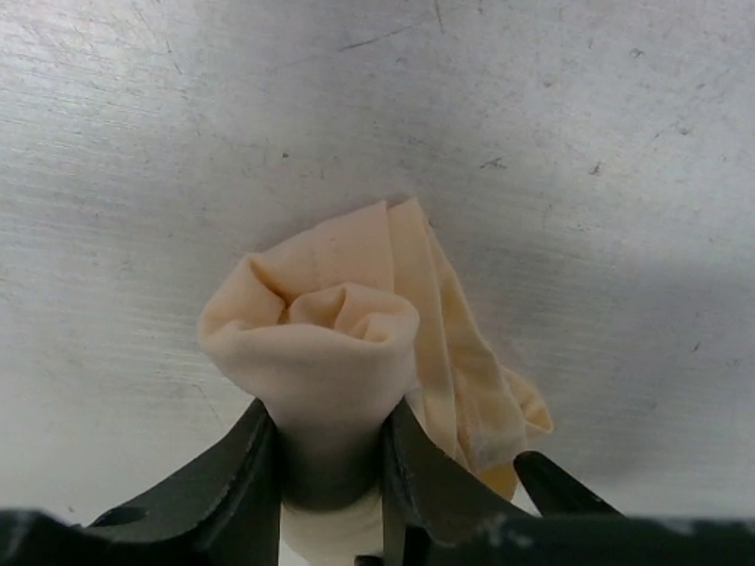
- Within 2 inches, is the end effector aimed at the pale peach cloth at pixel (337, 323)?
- yes
